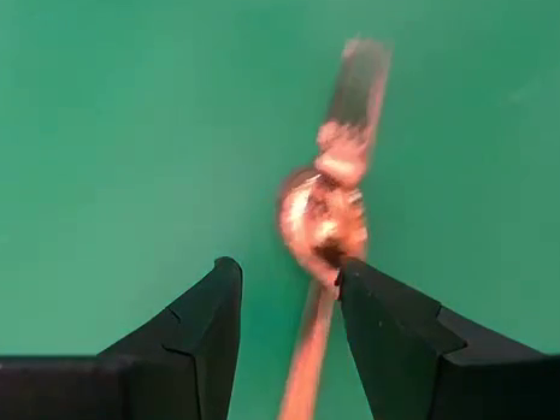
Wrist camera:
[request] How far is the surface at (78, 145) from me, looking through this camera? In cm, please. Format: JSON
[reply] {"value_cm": 17.8}
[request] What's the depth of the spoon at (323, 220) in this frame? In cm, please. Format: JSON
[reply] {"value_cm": 17.3}
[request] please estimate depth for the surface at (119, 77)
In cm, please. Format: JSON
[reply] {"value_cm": 18.5}
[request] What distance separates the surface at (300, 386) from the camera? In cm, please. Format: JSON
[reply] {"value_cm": 17.0}
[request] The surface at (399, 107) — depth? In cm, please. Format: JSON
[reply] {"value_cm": 19.7}
